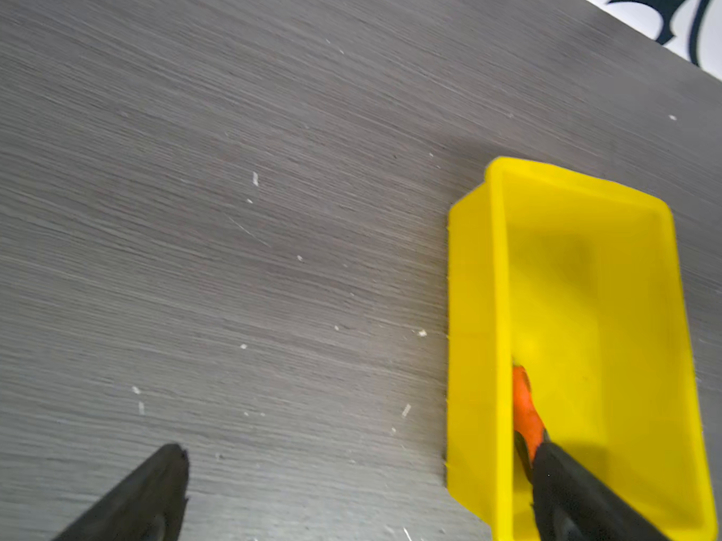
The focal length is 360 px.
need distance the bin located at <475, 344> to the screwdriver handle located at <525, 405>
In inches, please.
Roughly 3.4 inches

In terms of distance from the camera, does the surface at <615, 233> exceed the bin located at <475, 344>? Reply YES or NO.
YES

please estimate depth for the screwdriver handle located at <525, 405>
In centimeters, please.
Roughly 29.6 centimeters

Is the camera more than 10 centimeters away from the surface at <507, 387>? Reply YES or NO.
YES

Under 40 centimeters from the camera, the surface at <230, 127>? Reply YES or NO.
YES

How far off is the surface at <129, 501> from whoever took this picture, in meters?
Roughly 0.070 meters

